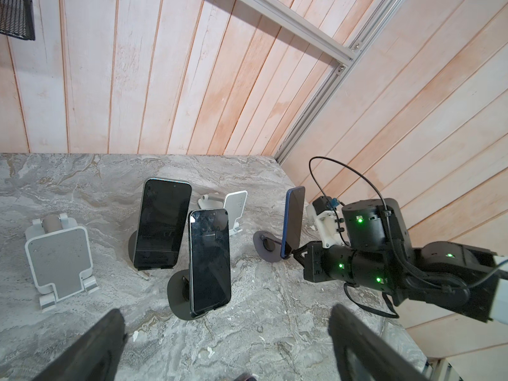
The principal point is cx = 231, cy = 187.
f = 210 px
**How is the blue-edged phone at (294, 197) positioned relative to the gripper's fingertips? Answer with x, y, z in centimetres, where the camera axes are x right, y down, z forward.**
14.8, -4.9, 36.4

